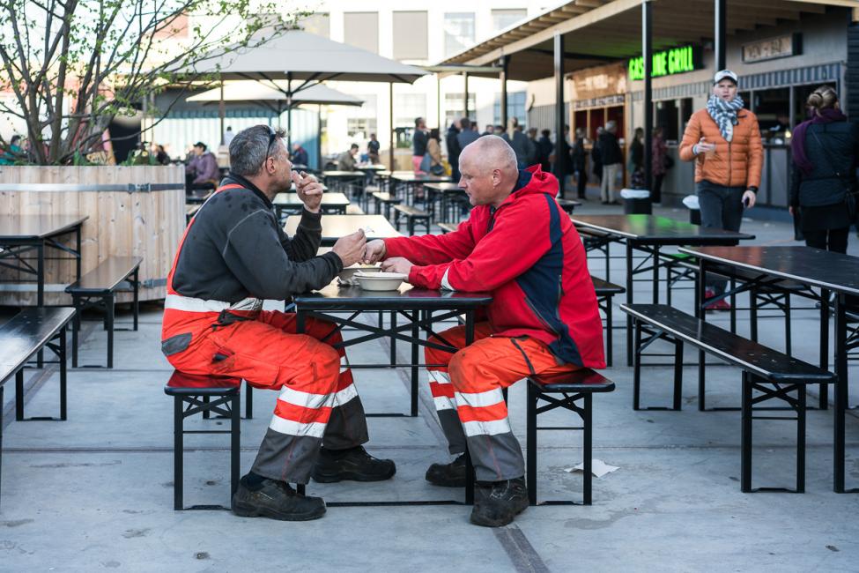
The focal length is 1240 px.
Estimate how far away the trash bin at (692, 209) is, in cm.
1213.3
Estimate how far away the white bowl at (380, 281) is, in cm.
472.3
